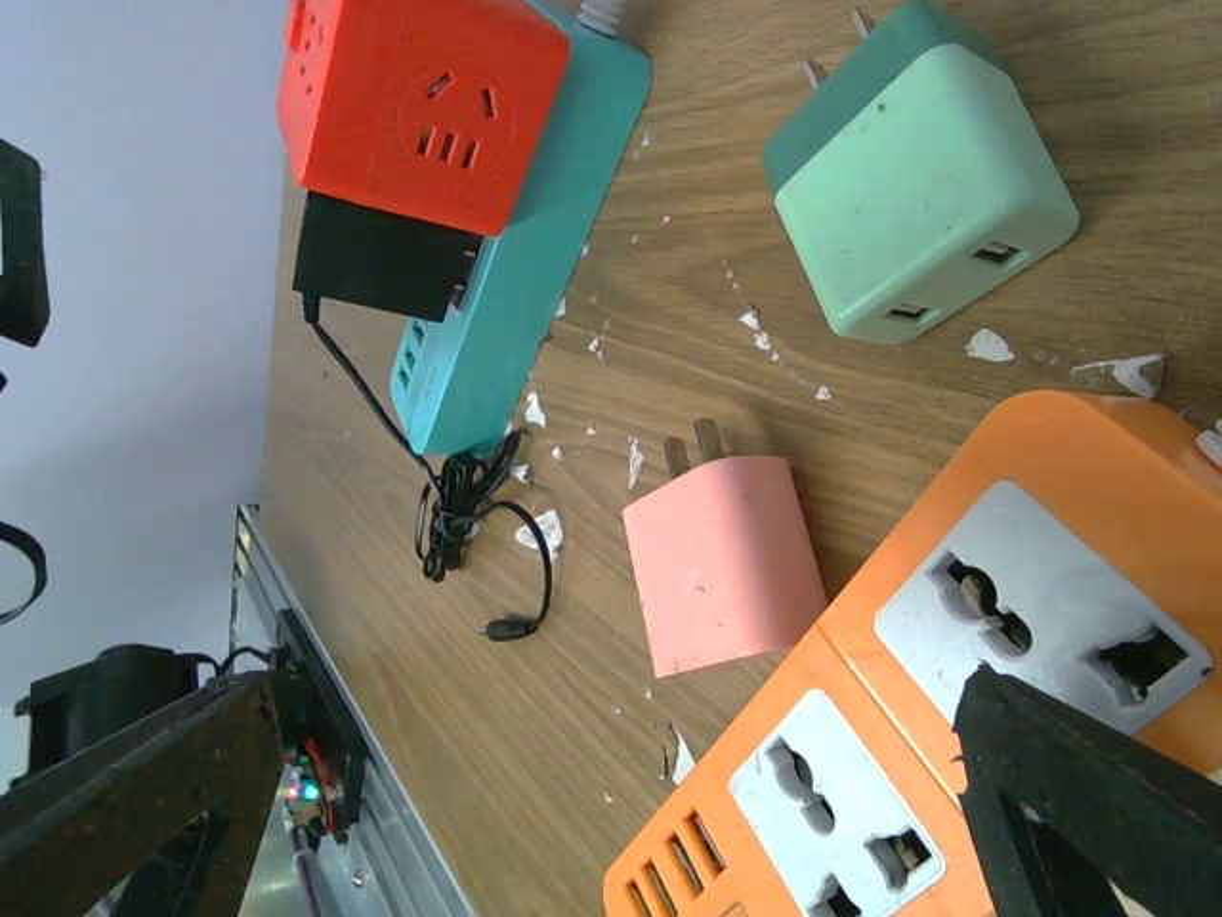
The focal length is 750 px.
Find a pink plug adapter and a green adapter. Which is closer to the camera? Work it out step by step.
Pink plug adapter: pixel (726, 564), depth: about 15.7 cm
Green adapter: pixel (921, 172), depth: about 12.2 cm
Depths: 12.2 < 15.7
Answer: green adapter
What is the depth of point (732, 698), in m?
0.191
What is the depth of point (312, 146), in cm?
18.7
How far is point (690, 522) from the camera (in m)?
0.165
